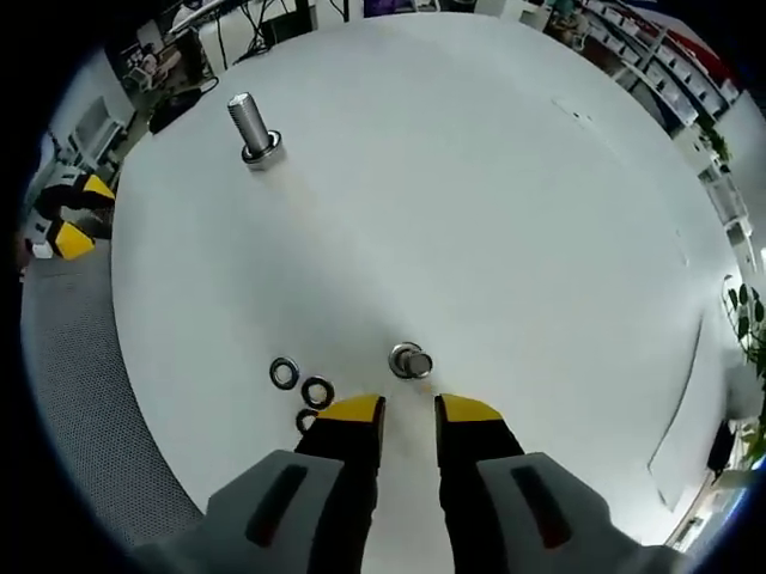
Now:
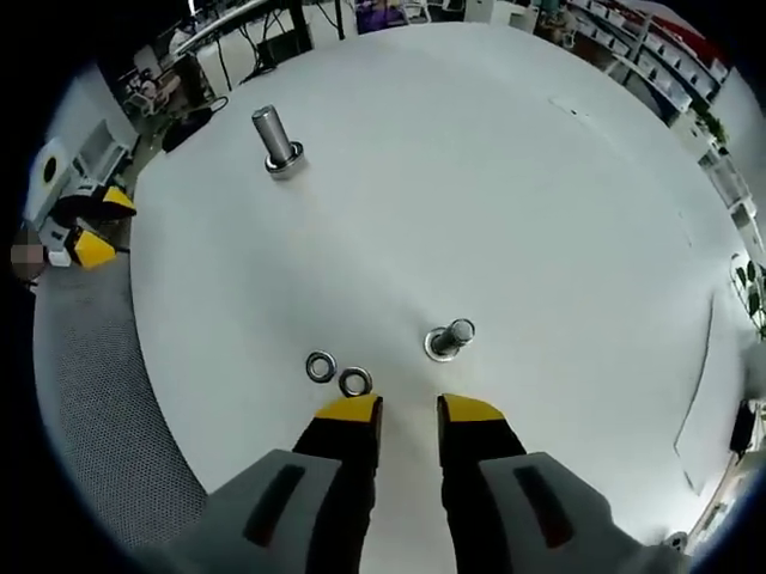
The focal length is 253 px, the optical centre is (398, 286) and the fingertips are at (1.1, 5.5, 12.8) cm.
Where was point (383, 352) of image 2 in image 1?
[345, 360]
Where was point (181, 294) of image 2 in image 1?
[157, 287]
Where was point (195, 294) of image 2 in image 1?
[170, 288]
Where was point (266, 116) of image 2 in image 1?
[242, 104]
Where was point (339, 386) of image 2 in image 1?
[302, 395]
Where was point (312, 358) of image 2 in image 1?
[276, 363]
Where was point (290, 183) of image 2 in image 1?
[267, 174]
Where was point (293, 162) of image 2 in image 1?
[270, 152]
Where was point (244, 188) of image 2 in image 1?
[223, 177]
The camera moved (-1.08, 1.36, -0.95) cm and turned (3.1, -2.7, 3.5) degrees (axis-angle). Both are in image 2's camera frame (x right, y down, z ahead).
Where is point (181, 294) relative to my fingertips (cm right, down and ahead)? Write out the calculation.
Same point in image 1: (157, 287)
Lens distortion: too large to triangulate
Estimated depth ≈ 16.1 cm
Right of the camera ≈ -19.1 cm
Down from the camera ≈ 0.7 cm
Offset = (right, down, depth) - fingertips = (-19.1, 0.7, 16.1) - (1.1, 5.5, 12.8) = (-20.2, -4.8, 3.3) cm
Would the fingertips close on that exact spot? no
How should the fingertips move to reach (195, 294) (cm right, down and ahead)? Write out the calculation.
Same point in image 1: (170, 288)
Lens distortion: too large to triangulate
Estimated depth ≈ 16.0 cm
Right of the camera ≈ -16.9 cm
Down from the camera ≈ 0.7 cm
Offset = (right, down, depth) - fingertips = (-16.9, 0.7, 16.0) - (1.1, 5.5, 12.8) = (-18.0, -4.8, 3.2) cm
Would the fingertips close on that exact spot? no
